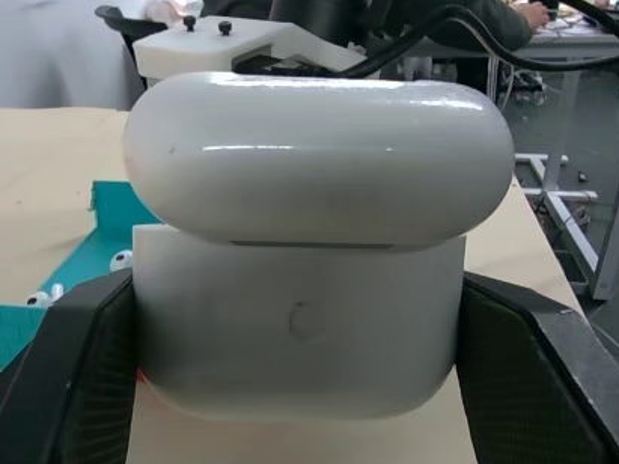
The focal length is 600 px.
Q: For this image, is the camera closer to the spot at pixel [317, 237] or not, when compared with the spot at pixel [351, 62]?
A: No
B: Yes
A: B
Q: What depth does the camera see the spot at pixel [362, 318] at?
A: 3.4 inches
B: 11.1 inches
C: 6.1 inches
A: A
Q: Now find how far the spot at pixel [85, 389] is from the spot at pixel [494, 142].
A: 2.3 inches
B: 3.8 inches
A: A
